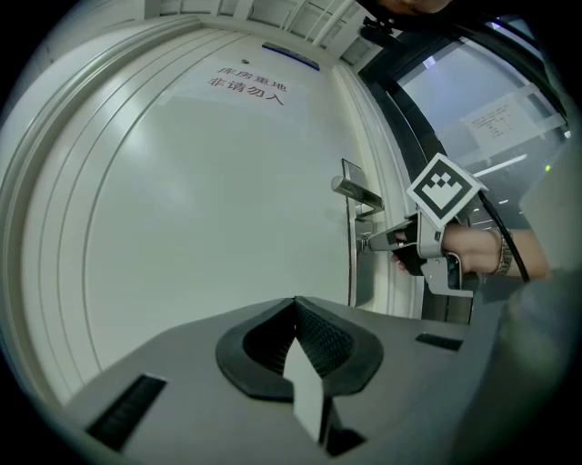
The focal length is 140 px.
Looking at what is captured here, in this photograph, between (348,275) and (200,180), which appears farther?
(348,275)

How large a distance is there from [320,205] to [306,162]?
9.0 centimetres

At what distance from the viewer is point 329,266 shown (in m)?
0.225

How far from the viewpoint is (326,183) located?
25.7 cm

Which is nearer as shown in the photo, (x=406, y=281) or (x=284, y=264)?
(x=284, y=264)

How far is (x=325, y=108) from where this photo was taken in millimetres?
321

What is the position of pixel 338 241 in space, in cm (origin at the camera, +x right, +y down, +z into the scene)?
(8.6, 1.8, 24.4)

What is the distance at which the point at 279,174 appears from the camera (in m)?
0.214

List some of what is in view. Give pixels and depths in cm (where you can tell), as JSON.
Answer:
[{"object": "narrow lock plate", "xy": [351, 272], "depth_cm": 24.2}, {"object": "blue strip", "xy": [292, 55]}]

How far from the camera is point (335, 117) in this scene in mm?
331

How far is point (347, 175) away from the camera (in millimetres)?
286

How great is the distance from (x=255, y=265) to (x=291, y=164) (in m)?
0.178

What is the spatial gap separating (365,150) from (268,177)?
12.40 inches

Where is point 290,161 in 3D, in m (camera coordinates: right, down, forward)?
(-0.002, -0.126, 0.229)

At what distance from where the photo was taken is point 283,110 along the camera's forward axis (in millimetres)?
248

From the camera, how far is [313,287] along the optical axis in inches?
8.08

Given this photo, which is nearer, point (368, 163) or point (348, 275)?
point (348, 275)

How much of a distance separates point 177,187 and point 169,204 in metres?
0.026
